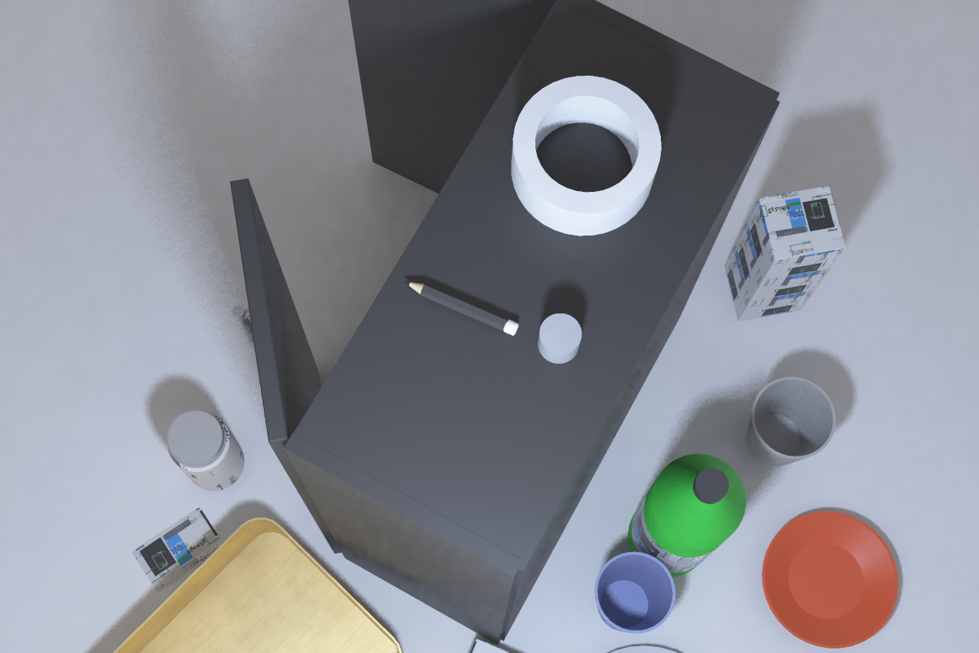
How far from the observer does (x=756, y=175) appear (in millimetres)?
1790

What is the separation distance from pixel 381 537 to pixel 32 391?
594mm

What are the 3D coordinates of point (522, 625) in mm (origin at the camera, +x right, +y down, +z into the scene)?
(35, 319, 1641)

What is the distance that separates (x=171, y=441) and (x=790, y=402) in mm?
659

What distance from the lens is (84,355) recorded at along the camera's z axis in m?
1.717

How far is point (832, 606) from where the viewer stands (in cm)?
164.7

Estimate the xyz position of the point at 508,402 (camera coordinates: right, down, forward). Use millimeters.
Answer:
(14, 55, 1113)

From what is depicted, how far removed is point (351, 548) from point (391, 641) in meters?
0.164

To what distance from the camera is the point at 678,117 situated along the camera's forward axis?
117.8cm

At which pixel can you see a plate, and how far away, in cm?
[830,579], 165.5 cm

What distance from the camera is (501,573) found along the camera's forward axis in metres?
1.097

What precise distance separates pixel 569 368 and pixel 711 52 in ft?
2.703

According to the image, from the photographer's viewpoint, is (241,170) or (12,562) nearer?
(12,562)

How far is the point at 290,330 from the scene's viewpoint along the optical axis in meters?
1.341

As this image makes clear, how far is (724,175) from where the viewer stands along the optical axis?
1.165 meters

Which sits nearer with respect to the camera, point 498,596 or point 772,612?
point 498,596

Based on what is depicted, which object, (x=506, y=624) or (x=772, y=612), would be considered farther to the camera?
(x=772, y=612)

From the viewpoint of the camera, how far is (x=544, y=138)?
117.1 centimetres

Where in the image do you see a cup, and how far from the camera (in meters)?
(634, 592), 1.648 meters
